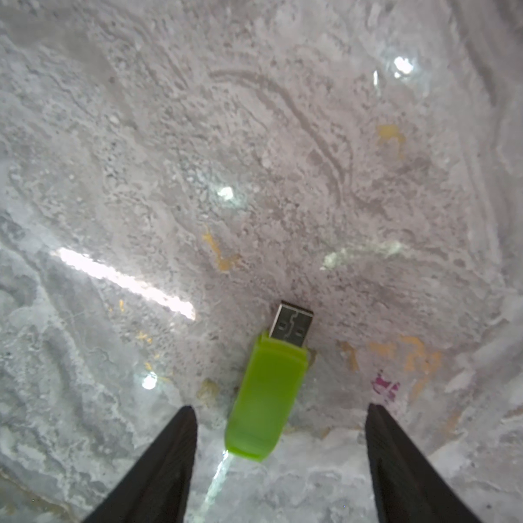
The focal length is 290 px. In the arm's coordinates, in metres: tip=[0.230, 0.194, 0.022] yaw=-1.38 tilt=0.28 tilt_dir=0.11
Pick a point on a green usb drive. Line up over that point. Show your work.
Green usb drive: pixel (268, 397)
Going straight down, the gripper lands at: (280, 414)
Offset right in the image ≈ -0.004 m
Offset up in the image ≈ 0.006 m
Image right, in the arm's axes = (cos(yaw), sin(yaw)) = (cos(-1.38), sin(-1.38)) = (0.190, -0.982)
Image up, in the arm's axes = (-sin(yaw), cos(yaw)) = (0.982, 0.190)
Move = offset right · image right + offset up · image up = -0.004 · (0.190, -0.982) + 0.006 · (0.982, 0.190) = (0.005, 0.005) m
Target = tip + move = (0.230, 0.194) + (0.005, 0.005) = (0.235, 0.199) m
Length of the move = √(0.005² + 0.005²) = 0.007 m
Lined up before moving (within 0.02 m)? 0.007 < 0.02, so yes
